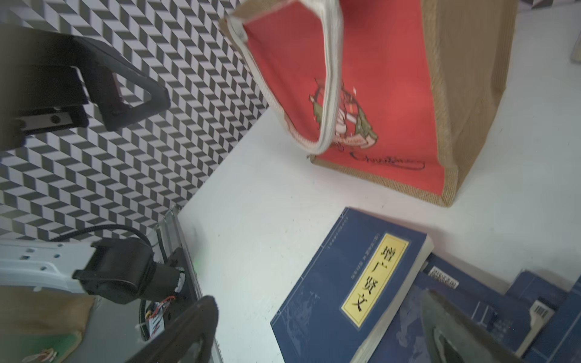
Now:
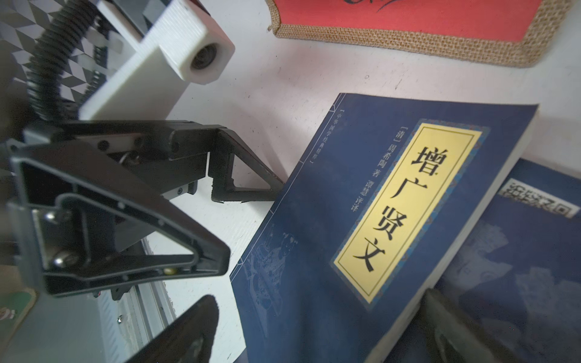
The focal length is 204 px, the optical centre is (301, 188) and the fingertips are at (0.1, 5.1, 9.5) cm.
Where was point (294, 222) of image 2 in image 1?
[317, 284]
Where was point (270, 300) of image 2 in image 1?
[301, 335]
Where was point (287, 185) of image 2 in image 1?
[313, 261]
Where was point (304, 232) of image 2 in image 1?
[323, 290]
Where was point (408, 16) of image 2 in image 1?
[387, 171]
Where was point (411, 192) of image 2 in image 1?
[380, 269]
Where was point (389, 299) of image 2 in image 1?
[368, 325]
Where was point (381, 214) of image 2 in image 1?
[366, 281]
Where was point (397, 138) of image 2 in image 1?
[374, 239]
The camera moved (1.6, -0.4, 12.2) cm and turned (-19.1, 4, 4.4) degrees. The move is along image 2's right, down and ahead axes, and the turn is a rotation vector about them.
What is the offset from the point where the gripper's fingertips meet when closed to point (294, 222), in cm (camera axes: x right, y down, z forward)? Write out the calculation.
In image 1: (317, 284)
Lens distortion: small, but non-square pixels can throw off triangulation
Depth by eye ~ 15.1 cm
Right of the camera = (x - centre x) * depth / focal length = (294 - 301) * 15.1 / 204 = -0.5 cm
Down from the camera = (y - centre y) * depth / focal length = (222 - 188) * 15.1 / 204 = 2.5 cm
From the fingertips = (right, down, depth) - fingertips = (-0.5, 2.5, 15.1) - (0.1, 5.1, 9.5) = (-0.6, -2.6, 5.6) cm
Between the fingers? no
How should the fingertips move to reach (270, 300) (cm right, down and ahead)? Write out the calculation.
In image 1: (301, 335)
Lens distortion: small, but non-square pixels can throw off triangulation
Depth by eye ~ 13.9 cm
Right of the camera ~ -2.2 cm
Down from the camera ~ 7.2 cm
From the fingertips = (right, down, depth) - fingertips = (-2.2, 7.2, 13.9) - (0.1, 5.1, 9.5) = (-2.3, 2.1, 4.4) cm
Between the fingers? no
